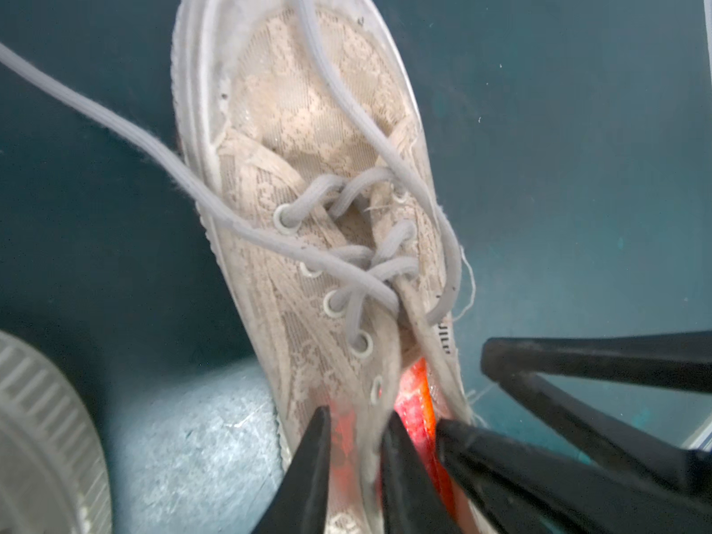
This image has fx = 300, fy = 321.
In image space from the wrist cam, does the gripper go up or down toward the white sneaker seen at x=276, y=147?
The gripper should go up.
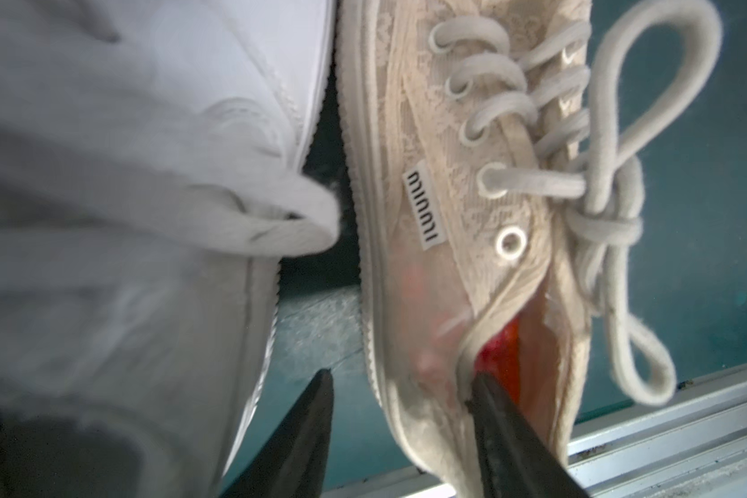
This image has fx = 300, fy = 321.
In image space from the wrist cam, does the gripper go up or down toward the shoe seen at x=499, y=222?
The gripper should go up.
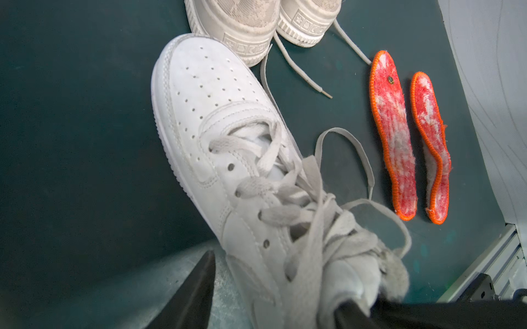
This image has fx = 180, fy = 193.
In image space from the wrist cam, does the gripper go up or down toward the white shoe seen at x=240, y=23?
The gripper should go up.
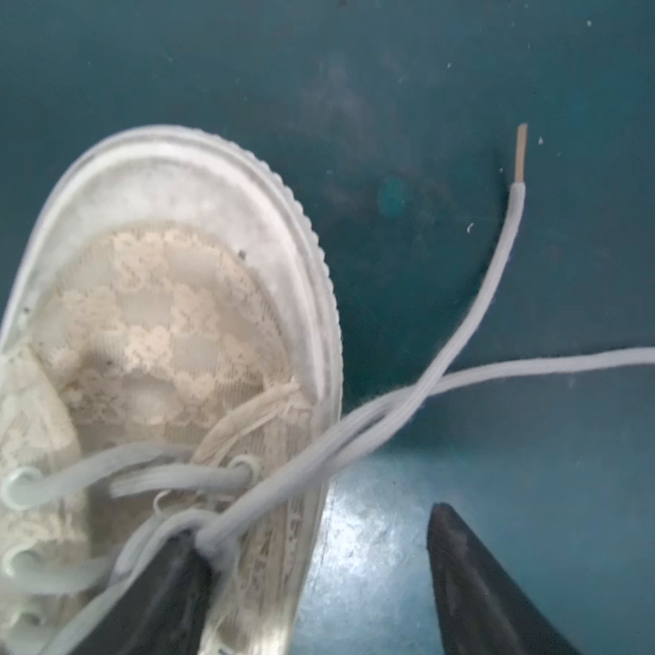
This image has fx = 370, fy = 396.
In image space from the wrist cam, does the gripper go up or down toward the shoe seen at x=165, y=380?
The gripper should go up.
